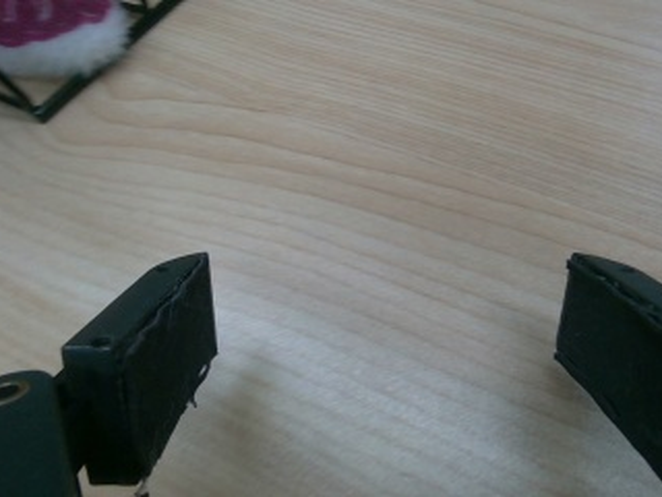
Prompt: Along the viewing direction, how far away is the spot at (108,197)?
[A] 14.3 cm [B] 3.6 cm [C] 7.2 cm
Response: [A]

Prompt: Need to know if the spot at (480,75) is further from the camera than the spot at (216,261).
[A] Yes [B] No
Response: [A]

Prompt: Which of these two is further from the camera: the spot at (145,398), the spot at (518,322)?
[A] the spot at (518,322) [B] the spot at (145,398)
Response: [A]

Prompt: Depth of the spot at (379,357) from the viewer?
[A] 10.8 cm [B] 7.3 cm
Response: [A]

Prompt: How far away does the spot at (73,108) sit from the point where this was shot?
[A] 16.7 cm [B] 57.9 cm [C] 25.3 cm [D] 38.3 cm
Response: [A]

